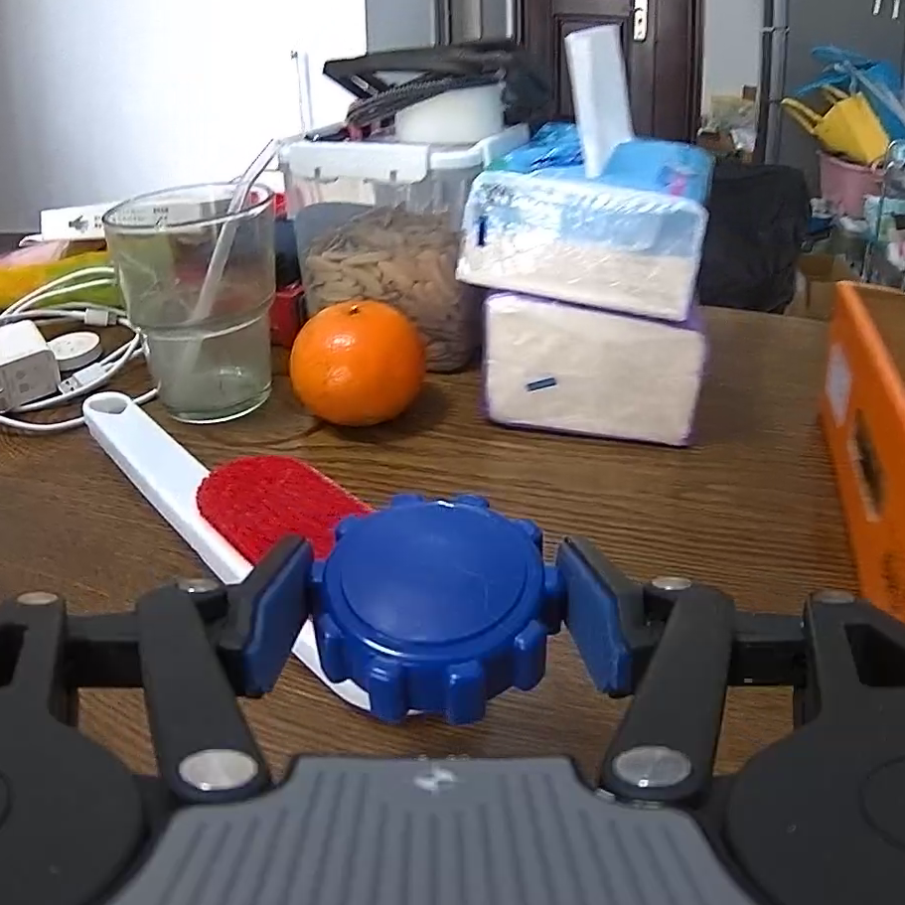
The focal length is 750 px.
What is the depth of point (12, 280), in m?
0.468
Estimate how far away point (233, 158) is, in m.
2.772
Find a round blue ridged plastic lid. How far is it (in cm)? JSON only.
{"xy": [430, 608], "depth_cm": 12.5}
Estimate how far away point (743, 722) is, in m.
0.195
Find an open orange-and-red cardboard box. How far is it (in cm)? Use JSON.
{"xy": [890, 504], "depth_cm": 21.7}
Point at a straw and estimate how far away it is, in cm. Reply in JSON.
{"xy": [224, 246], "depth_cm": 33.3}
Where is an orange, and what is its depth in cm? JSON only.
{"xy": [356, 362], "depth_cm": 33.6}
